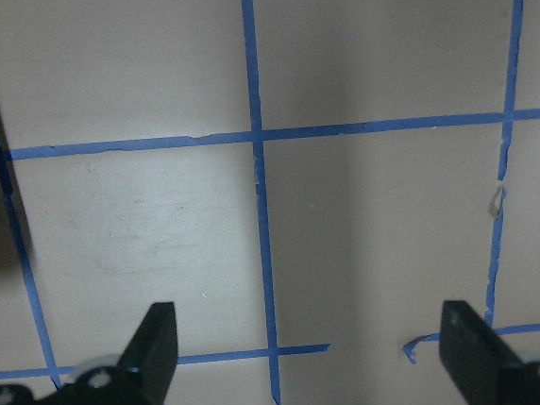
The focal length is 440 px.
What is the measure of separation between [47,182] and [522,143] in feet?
1.481

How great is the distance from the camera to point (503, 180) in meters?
0.432

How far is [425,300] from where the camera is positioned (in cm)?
46.8

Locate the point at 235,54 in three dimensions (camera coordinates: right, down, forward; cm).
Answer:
(-3.0, -12.9, 38.7)

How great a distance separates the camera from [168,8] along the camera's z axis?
374 millimetres

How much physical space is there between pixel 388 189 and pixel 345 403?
256 mm

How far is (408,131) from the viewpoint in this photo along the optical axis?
0.414 metres

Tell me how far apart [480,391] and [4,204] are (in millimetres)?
432

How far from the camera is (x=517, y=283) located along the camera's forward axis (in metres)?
0.467

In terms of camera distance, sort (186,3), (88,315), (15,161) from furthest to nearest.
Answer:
(88,315)
(15,161)
(186,3)

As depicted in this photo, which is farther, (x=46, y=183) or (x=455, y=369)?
(x=46, y=183)

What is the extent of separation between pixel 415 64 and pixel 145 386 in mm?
370

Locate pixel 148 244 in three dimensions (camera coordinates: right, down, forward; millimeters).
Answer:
(-119, 42, 436)

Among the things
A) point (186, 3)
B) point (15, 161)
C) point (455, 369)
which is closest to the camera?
point (455, 369)

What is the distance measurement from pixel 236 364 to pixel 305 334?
0.083 m

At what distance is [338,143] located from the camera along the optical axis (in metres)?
0.415

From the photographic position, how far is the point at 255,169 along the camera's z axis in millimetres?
418

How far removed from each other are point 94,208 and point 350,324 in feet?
0.942

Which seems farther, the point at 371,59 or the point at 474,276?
the point at 474,276

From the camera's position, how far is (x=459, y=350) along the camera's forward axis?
12.9 centimetres

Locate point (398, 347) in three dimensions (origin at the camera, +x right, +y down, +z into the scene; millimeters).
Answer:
(142, 160, 484)

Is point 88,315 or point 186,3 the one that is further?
point 88,315

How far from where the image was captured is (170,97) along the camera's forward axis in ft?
1.299
